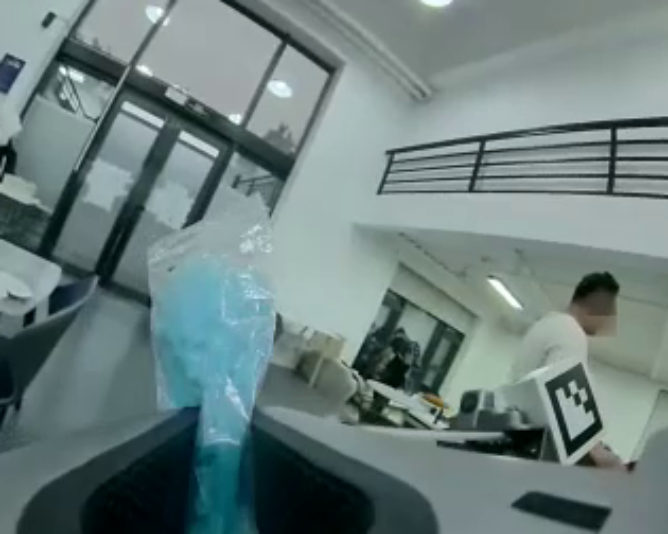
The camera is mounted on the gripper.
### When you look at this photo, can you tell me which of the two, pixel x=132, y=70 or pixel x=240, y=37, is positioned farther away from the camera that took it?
Pixel x=240, y=37.

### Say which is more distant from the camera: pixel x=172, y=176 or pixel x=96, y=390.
Pixel x=172, y=176.

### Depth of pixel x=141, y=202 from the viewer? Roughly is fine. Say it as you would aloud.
Eleven feet.

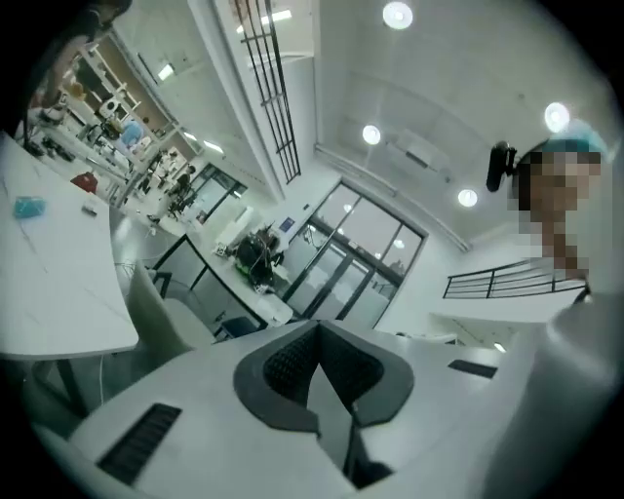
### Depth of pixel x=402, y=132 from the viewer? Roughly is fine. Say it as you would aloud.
Ten feet.

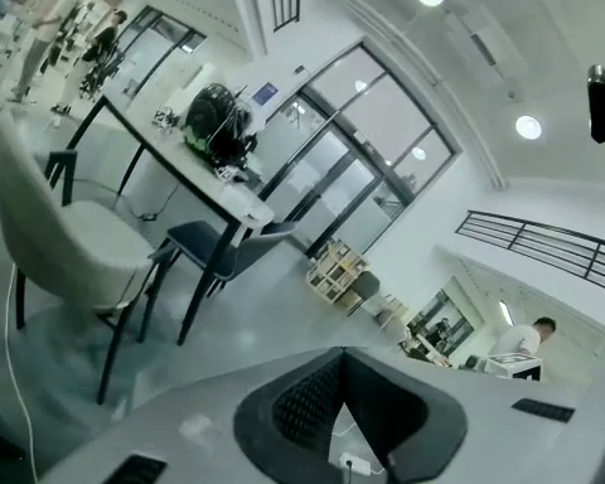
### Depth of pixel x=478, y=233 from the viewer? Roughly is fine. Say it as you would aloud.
Ten feet.

